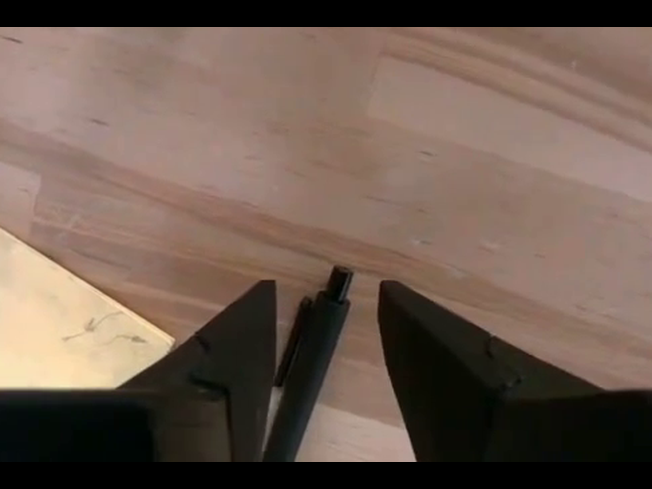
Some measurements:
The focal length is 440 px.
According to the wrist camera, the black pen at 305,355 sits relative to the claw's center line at 2.6 cm down.
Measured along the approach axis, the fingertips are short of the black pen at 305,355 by 1.1 cm.
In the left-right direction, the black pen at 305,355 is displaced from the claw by 0.7 cm to the left.
